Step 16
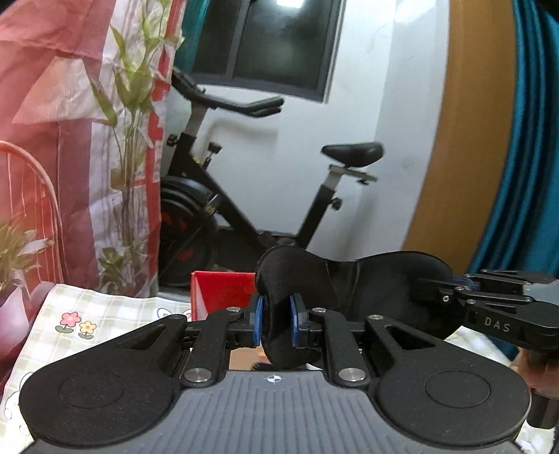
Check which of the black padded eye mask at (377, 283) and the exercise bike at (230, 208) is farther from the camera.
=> exercise bike
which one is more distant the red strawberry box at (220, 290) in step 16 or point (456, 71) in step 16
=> point (456, 71) in step 16
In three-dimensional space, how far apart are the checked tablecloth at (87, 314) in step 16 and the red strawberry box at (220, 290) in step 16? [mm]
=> 257
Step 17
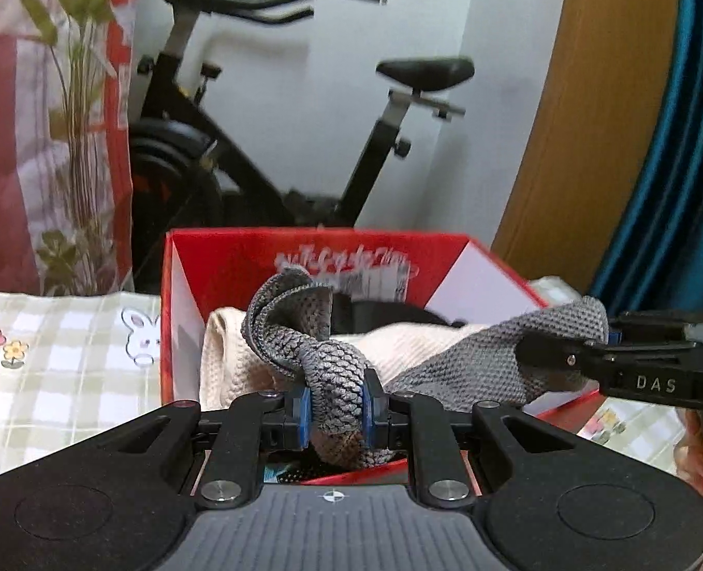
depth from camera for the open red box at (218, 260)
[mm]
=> 316
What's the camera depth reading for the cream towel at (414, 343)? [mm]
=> 269
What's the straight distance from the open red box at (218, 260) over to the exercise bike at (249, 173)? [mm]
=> 709
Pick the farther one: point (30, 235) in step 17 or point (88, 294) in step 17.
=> point (88, 294) in step 17
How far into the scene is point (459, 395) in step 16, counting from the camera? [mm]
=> 42
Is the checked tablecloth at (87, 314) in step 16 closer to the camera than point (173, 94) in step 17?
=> yes
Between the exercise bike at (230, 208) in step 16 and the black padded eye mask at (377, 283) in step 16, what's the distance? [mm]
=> 871
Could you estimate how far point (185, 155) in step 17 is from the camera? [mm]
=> 878
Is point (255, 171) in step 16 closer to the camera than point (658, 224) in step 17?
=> no
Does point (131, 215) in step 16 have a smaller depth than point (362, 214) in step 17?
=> yes
